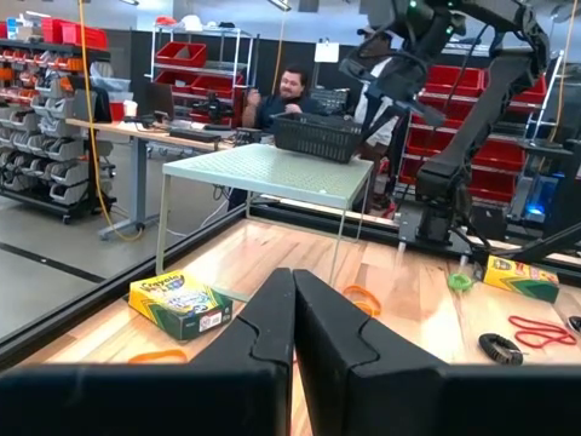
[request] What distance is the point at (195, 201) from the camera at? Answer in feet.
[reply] 11.5 ft
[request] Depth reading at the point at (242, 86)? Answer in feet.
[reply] 15.4 ft
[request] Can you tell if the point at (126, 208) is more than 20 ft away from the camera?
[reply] no
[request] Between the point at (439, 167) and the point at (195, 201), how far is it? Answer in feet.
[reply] 9.9 ft
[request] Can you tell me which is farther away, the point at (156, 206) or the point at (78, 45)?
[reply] the point at (156, 206)
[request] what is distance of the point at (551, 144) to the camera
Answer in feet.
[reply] 11.4 ft
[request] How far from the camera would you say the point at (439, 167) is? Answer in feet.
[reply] 2.4 ft
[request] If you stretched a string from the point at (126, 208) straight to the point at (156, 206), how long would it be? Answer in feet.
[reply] 0.8 ft
